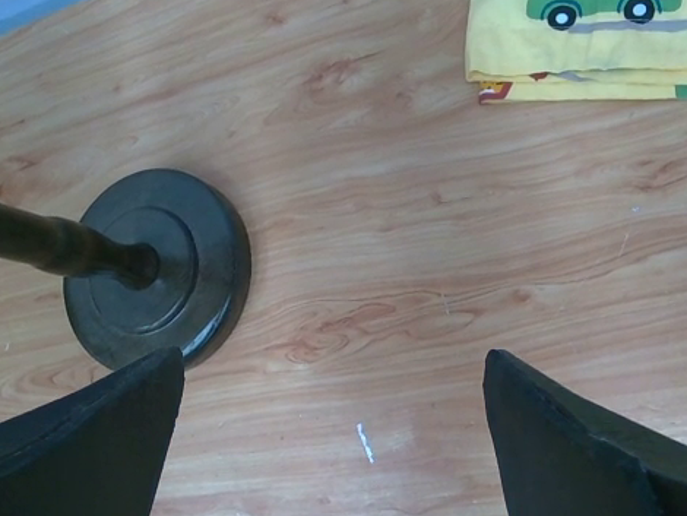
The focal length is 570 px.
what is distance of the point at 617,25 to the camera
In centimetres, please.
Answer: The camera is 35 cm from the point at 617,25.
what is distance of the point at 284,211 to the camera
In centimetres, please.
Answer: The camera is 41 cm from the point at 284,211.
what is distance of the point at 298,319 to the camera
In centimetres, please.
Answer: The camera is 39 cm from the point at 298,319.
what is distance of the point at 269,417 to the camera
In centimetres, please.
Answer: The camera is 39 cm from the point at 269,417.
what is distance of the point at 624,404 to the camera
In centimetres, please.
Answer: The camera is 32 cm from the point at 624,404.
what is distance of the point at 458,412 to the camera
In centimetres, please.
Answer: The camera is 35 cm from the point at 458,412.
